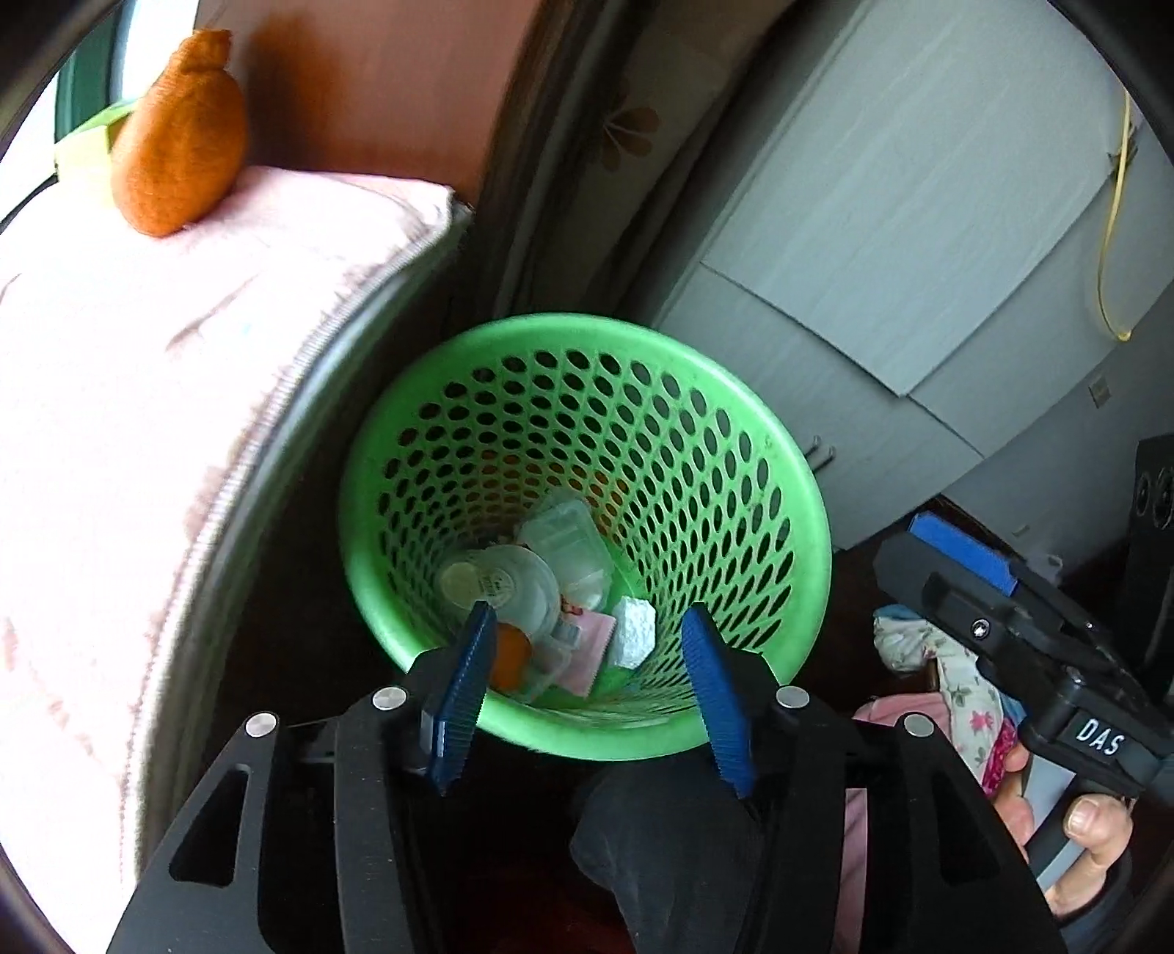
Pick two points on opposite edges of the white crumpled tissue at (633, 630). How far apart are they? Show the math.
Physical span ≈ 6.4 cm
Endpoints: (627, 670), (638, 598)
Apparent span = √((638 − 627)² + (670 − 598)²) = 73 px
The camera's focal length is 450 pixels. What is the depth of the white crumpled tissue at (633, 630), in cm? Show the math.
Distance = focal length × physical span / apparent span = 450 × 6.4 / 73 = 39.5 cm
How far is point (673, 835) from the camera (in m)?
0.236
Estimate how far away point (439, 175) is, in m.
0.225
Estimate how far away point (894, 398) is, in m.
0.562
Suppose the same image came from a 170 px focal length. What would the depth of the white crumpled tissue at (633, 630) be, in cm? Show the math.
Distance = focal length × physical span / apparent span = 170 × 6.4 / 73 = 14.9 cm
